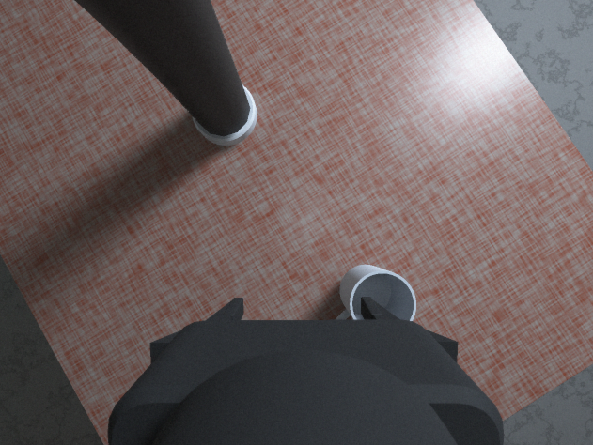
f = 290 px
How much distance lies between the spot at (x=38, y=335) and the mug at (x=379, y=290), point to point in centimetres? Answer in JSON.
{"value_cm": 130.1}
How much distance lies between the spot at (x=555, y=130) and the spot at (x=564, y=379), point to point in centimetres? Answer in JSON.
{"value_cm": 34.5}
How much distance lies between the spot at (x=271, y=141) and the spot at (x=302, y=78), point to point in centimetres? Answer in JSON.
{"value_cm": 10.4}
How much distance lies between the spot at (x=592, y=191) and the spot at (x=348, y=68), point to point in centimetres? Answer in JSON.
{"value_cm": 38.7}
how about the mug at (x=379, y=290), is it farther than 87 cm from the camera
Answer in JSON.
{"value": false}
Is the spot at (x=302, y=78) more in the foreground than the spot at (x=38, y=335)? Answer in JSON.
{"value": true}
The spot at (x=271, y=141): more than 80 cm from the lens or not? Answer in JSON.
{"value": false}
